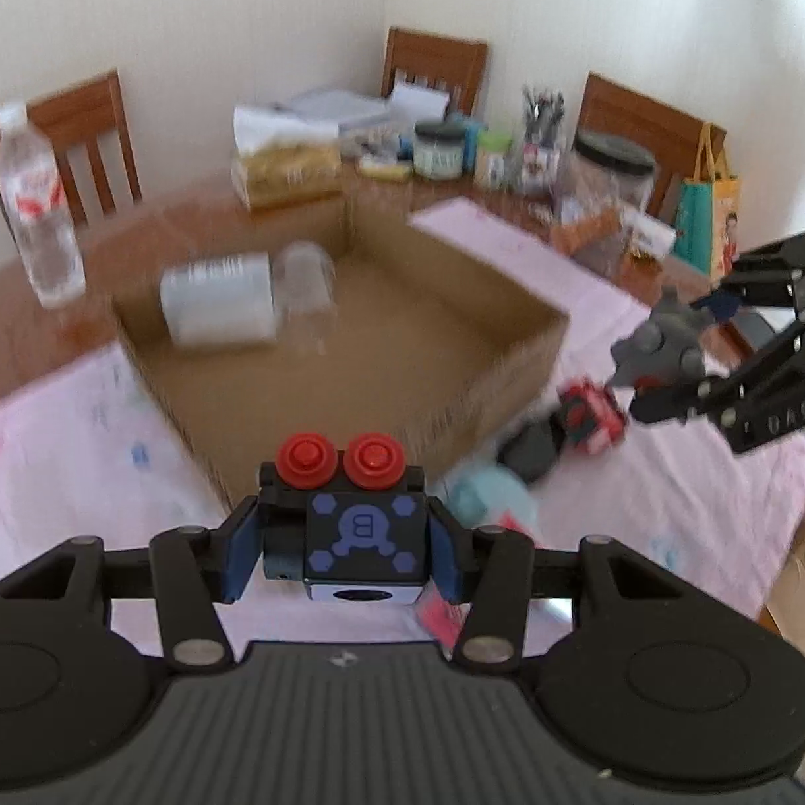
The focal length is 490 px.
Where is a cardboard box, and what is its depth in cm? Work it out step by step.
Position in the image: (438, 348)
Edge pixels: (183, 437), (492, 268)
Apparent span = sqrt((492 - 183)**2 + (437 - 268)**2) = 352 px
Actual span ~ 25.5 cm
Distance = focal length * actual span / apparent span = 490 * 25.5 / 352 = 35.5 cm
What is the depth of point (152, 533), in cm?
28.3
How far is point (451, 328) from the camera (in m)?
0.389
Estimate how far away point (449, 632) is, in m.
0.223
